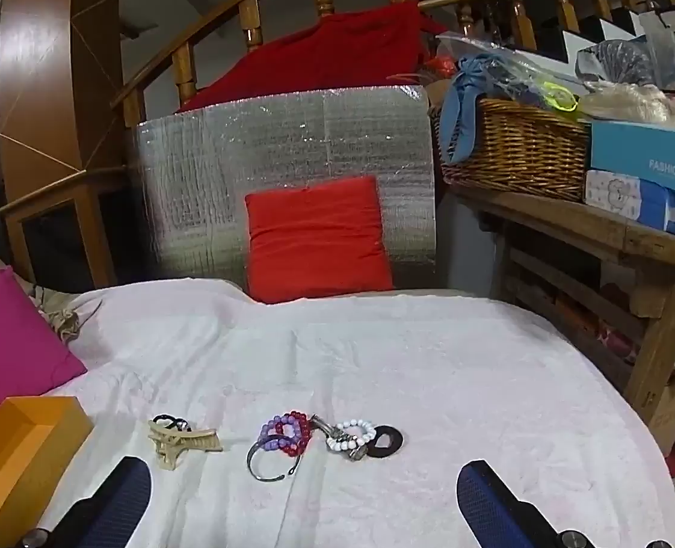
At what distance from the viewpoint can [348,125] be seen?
1137mm

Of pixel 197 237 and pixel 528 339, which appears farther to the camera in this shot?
pixel 197 237

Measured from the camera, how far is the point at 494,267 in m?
1.301

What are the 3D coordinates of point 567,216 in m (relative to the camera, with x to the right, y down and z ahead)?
(0.408, -0.122, 0.567)

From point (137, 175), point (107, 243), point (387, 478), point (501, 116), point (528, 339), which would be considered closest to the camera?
point (387, 478)

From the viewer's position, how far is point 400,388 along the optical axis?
1.673 ft

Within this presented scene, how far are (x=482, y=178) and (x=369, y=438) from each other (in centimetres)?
69.7

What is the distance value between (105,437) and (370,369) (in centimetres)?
42.3

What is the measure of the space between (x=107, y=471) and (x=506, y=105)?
3.264 ft

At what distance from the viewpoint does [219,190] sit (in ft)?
3.927

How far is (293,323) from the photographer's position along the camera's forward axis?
2.521 feet

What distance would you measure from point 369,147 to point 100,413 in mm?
1050

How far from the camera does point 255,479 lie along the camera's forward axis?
35.7cm

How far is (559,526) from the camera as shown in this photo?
25.7 centimetres

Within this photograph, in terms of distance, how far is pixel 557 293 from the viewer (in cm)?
105.2

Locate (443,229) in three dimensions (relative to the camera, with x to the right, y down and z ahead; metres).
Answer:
(0.374, -0.168, 1.278)

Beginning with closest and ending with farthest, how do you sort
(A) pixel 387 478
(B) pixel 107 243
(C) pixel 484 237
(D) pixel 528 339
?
(A) pixel 387 478 → (D) pixel 528 339 → (B) pixel 107 243 → (C) pixel 484 237

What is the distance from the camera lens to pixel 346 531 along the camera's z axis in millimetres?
287

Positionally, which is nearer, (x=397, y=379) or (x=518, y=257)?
(x=397, y=379)

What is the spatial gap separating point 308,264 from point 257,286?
0.158 meters

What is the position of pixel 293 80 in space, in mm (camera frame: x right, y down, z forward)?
(-125, -646, 1094)

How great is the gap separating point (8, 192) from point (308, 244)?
1.100 meters

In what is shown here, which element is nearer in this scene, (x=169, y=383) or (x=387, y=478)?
(x=387, y=478)
